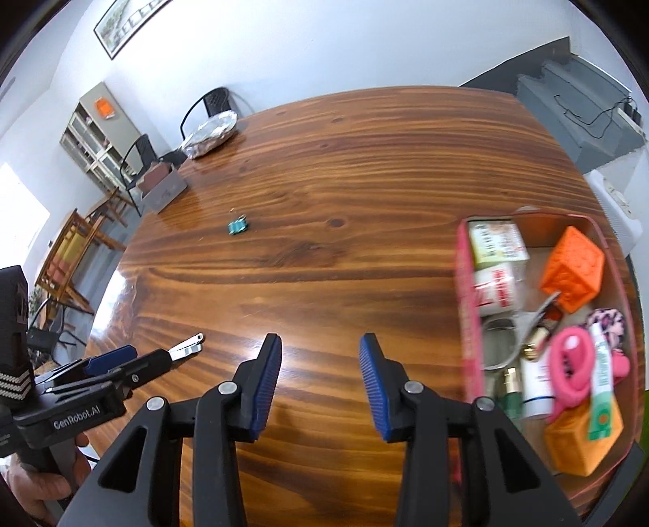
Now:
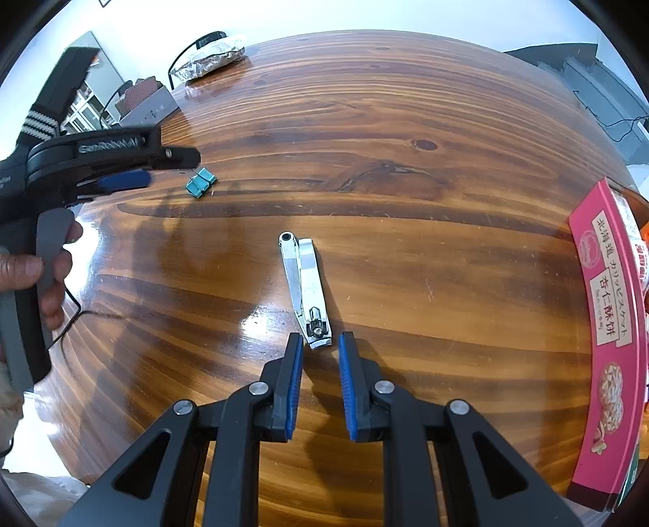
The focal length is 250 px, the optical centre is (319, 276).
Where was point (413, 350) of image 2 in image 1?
[301, 357]
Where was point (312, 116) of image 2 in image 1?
[269, 207]
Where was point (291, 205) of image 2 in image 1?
[249, 276]
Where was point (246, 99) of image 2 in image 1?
[232, 187]
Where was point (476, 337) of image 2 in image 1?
[341, 351]
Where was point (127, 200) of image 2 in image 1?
[155, 266]
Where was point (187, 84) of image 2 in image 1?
[193, 160]
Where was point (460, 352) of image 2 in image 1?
[329, 359]
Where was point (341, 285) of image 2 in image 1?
[268, 322]
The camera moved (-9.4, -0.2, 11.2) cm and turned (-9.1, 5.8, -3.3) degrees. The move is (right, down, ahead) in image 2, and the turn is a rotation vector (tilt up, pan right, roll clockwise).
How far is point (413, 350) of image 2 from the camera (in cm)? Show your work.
Same point in image 1: (301, 357)
Lens distortion: too large to triangulate
Depth by eye ≈ 12.1 cm
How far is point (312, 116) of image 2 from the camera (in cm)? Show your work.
Same point in image 1: (269, 207)
Lens distortion: too large to triangulate
Depth by eye ≈ 21.4 cm
